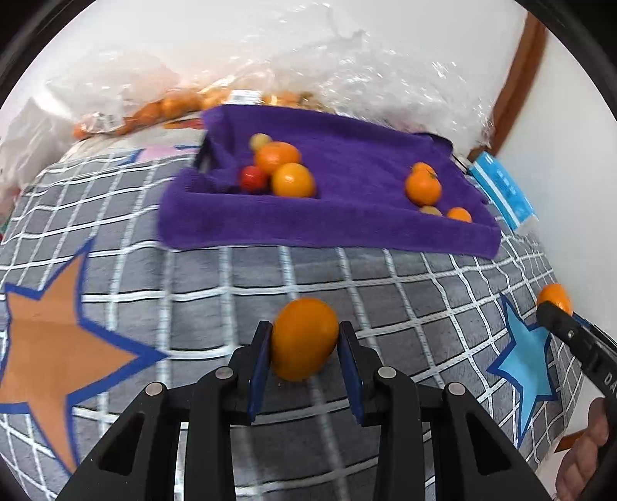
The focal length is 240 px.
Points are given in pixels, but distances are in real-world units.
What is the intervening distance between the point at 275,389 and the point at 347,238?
115 millimetres

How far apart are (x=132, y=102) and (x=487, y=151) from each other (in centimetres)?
81.8

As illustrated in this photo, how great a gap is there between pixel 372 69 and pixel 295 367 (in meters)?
0.410

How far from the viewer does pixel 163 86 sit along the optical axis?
8.74 inches

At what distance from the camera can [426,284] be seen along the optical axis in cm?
17.9

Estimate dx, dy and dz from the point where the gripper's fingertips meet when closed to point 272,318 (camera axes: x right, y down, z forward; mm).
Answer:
(-18, -4, 6)

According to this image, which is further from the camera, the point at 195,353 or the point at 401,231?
the point at 401,231

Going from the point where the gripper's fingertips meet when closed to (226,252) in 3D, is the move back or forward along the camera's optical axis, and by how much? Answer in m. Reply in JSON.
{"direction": "forward", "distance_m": 0.025}

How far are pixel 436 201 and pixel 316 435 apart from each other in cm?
24.8

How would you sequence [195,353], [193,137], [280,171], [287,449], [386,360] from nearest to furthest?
[287,449], [195,353], [386,360], [280,171], [193,137]

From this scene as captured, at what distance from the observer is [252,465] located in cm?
8.2

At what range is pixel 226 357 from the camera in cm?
11.6

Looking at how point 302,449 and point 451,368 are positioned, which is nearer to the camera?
point 302,449

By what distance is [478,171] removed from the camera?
1.080 ft

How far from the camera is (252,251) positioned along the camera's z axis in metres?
0.161

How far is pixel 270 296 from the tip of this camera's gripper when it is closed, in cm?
3.1

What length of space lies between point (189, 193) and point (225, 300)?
2.78 inches

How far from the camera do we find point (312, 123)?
0.902 feet

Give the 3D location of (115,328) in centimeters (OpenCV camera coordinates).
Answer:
(-11.4, 3.7, 10.7)

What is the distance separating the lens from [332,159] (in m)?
0.256

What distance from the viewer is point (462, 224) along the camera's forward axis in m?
0.187

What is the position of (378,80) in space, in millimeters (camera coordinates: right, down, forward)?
(117, -294, 273)

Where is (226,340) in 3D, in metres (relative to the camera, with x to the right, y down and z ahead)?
(-0.043, 0.040, 0.122)

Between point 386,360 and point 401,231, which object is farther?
point 401,231

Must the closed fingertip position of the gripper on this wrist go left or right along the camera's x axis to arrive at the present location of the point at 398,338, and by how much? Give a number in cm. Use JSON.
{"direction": "right", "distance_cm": 6.4}

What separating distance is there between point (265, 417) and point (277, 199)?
0.126 m

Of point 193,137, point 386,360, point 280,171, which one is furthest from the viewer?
point 193,137
